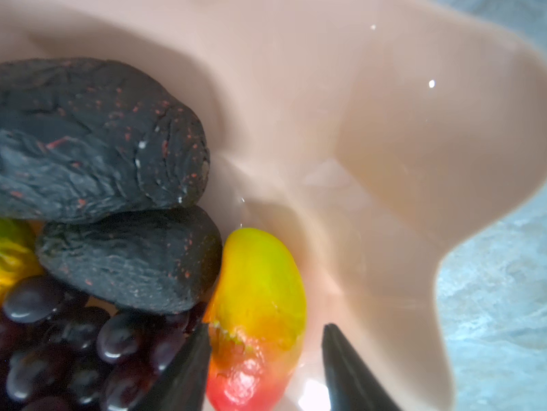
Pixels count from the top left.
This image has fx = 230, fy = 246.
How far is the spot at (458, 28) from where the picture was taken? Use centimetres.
9 cm, roughly.
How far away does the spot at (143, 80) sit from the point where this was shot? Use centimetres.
Approximately 7 cm.
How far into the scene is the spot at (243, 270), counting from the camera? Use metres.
It's 0.10 m away.
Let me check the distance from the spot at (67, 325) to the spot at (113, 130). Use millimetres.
84 mm
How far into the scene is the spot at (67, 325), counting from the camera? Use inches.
The depth is 4 in.
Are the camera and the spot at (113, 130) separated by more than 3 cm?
yes
